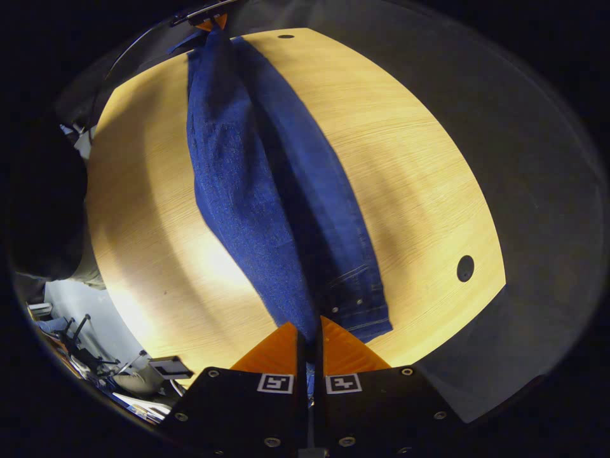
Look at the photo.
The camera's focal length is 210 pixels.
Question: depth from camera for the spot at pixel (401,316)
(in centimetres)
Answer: 24.9 cm

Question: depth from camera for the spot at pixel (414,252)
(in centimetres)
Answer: 25.9 cm

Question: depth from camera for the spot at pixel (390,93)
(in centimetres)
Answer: 28.8 cm

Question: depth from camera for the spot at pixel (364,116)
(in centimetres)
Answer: 27.3 cm

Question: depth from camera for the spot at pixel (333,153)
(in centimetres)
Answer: 25.4 cm

